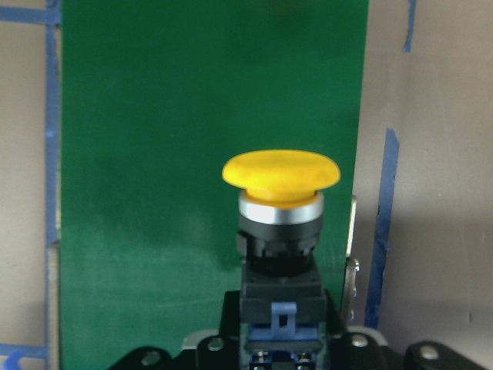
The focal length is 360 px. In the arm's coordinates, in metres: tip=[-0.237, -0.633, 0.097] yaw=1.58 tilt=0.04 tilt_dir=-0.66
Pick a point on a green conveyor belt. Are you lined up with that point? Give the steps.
Green conveyor belt: pixel (179, 86)
Spot straight below the gripper: (276, 314)
Offset right in the picture ≈ -0.046 m
Offset up in the picture ≈ 0.103 m
Picture right, in the arm's axes = (cos(yaw), sin(yaw)) = (cos(1.58), sin(1.58)) = (-0.009, 1.000)
Picture up, in the arm's axes = (-sin(yaw), cos(yaw)) = (-1.000, -0.009)
Move = offset right * picture right + offset up * picture up = -0.046 * (-0.009, 1.000) + 0.103 * (-1.000, -0.009) = (-0.103, -0.047) m
Target = tip + move = (-0.237, -0.633) + (-0.103, -0.047) = (-0.340, -0.680) m
Length of the move = sqrt((-0.103)^2 + (-0.047)^2) = 0.113 m
Lined up (within 0.02 m)? 0.113 >= 0.02, so no
